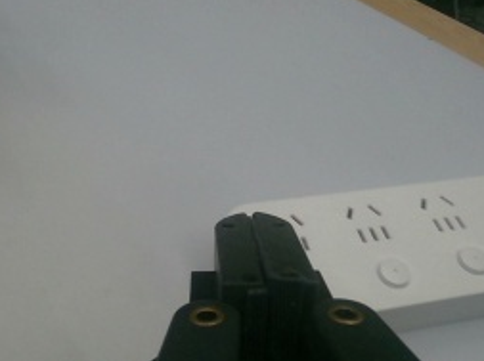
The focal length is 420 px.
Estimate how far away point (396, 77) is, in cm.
33.9
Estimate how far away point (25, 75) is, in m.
0.32
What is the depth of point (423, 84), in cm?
33.4
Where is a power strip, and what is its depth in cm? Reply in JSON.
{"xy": [483, 245], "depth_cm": 20.2}
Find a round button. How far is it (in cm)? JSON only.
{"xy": [391, 270], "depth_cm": 18.9}
